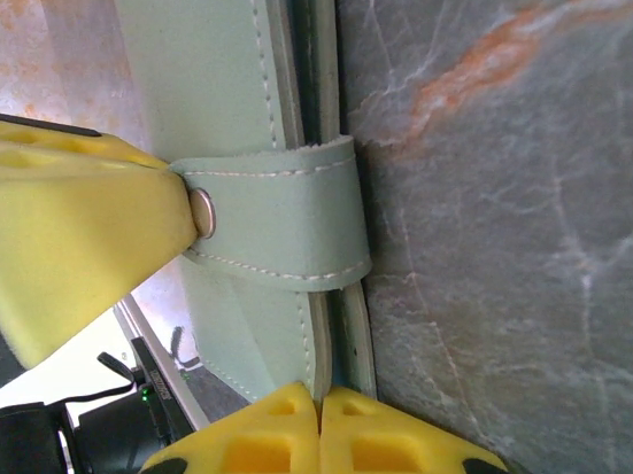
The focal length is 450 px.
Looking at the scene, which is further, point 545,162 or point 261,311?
point 261,311

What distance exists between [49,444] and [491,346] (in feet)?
1.19

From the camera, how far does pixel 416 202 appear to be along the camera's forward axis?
0.07 metres

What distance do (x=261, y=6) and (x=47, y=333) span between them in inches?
2.51

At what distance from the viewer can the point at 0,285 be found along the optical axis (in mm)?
72

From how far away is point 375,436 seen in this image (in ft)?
0.23

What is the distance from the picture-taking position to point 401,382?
82 millimetres

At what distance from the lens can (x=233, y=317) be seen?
4.12 inches

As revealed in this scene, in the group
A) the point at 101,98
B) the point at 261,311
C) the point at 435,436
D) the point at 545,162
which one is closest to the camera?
the point at 545,162

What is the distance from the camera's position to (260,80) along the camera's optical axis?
6.9 centimetres

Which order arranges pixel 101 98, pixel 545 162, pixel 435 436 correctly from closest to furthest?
pixel 545 162, pixel 435 436, pixel 101 98

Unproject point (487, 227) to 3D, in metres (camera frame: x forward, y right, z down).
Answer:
(0.057, 0.022, -0.001)

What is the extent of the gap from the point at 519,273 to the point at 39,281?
74 mm

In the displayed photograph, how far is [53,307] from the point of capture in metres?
0.08

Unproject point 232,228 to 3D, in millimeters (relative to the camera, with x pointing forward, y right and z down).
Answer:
(82, -15, -1)

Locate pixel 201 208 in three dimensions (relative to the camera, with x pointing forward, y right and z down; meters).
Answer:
(0.088, -0.022, -0.006)

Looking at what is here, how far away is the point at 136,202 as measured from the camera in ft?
0.27

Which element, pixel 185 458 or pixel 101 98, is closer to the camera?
pixel 185 458

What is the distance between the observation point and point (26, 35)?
516mm

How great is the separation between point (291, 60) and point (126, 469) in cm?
36.8

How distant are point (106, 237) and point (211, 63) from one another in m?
0.04

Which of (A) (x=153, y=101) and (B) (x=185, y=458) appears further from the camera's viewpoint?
(A) (x=153, y=101)

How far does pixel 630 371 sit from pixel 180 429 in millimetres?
349
